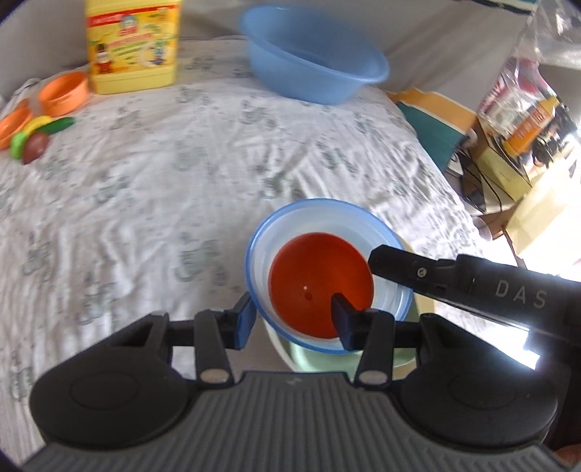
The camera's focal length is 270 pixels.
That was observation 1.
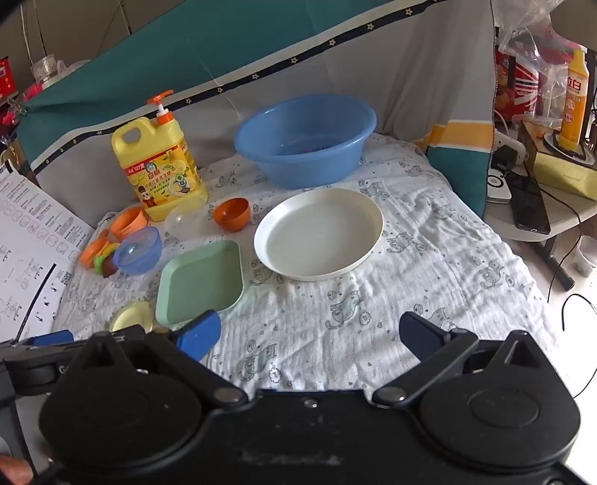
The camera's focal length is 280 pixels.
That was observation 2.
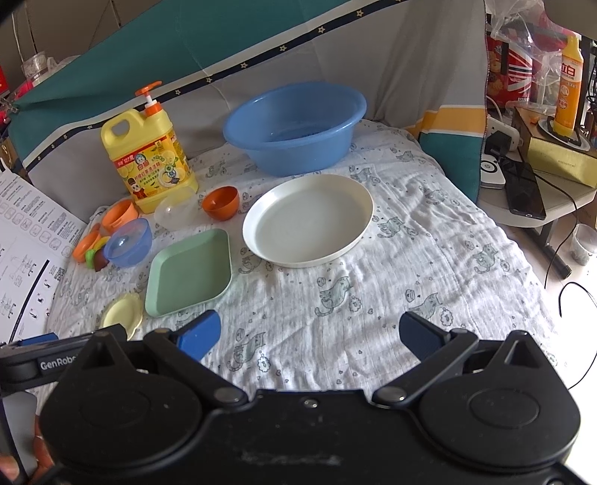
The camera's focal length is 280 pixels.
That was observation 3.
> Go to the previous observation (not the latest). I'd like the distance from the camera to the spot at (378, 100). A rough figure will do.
56 cm
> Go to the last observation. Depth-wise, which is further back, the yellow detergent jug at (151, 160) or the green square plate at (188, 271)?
the yellow detergent jug
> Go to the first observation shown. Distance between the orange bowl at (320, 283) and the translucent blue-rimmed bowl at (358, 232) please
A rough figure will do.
4 cm
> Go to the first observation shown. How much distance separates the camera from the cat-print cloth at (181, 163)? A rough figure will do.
29 cm
